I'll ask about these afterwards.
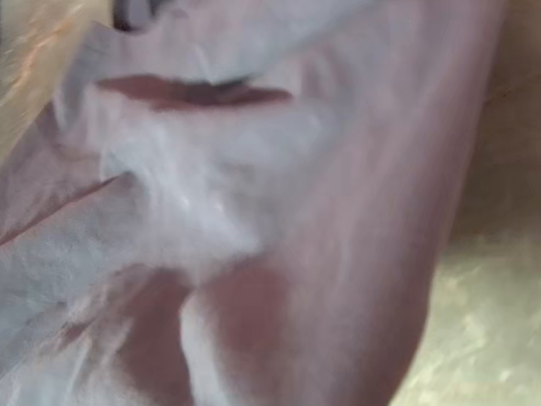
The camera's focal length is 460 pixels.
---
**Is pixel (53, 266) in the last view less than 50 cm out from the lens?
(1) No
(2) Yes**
(2)

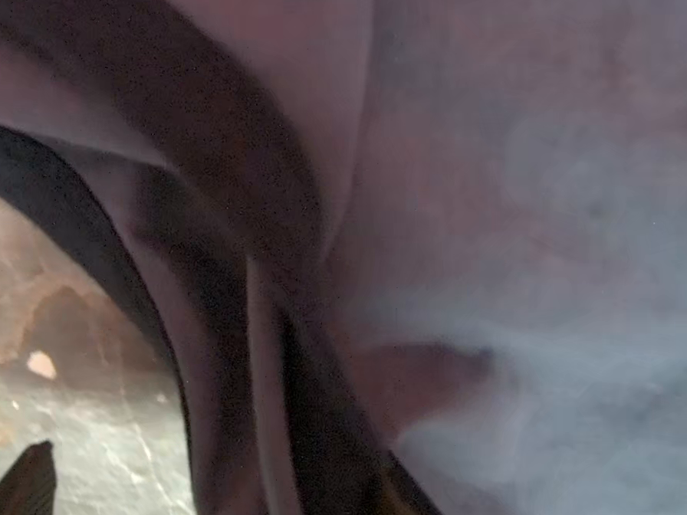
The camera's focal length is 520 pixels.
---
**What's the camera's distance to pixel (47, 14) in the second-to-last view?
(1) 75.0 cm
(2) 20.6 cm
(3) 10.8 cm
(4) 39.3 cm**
(4)

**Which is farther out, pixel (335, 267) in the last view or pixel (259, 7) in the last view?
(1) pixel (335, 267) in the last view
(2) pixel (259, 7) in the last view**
(1)

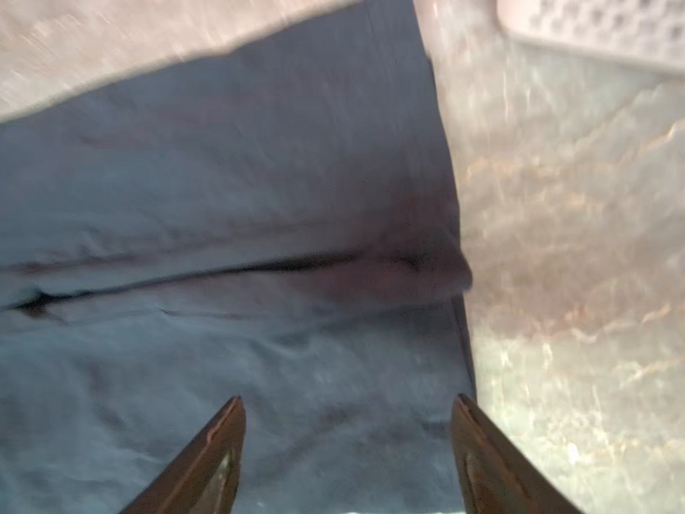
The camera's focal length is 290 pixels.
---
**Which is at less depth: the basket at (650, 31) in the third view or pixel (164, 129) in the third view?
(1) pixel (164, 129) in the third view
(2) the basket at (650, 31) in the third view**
(2)

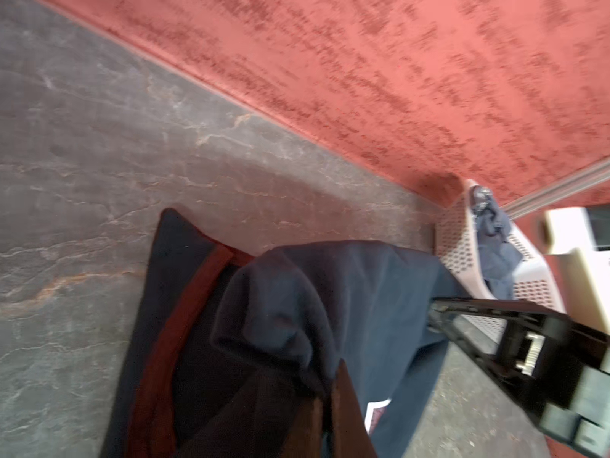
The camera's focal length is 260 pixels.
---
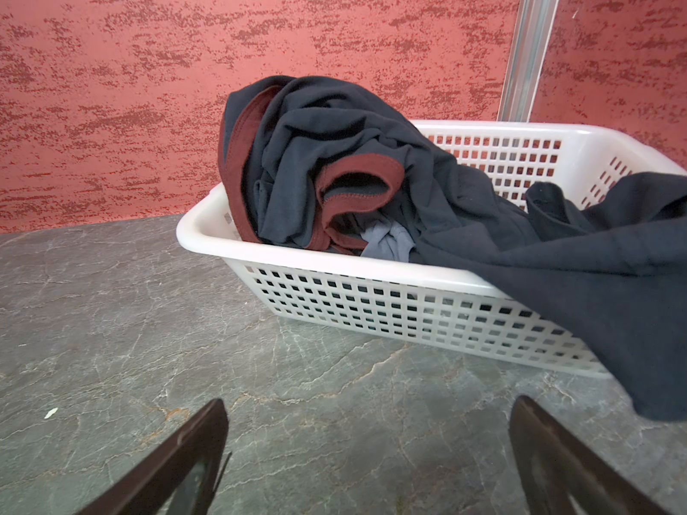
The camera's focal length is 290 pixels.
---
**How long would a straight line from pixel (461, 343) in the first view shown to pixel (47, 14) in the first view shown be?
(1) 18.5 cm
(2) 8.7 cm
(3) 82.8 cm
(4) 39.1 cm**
(4)

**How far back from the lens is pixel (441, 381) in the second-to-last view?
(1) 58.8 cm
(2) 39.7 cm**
(2)

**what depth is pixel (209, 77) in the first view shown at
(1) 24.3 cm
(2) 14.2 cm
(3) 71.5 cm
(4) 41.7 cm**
(1)

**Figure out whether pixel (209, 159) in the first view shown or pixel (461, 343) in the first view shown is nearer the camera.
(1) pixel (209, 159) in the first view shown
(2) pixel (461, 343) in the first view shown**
(2)

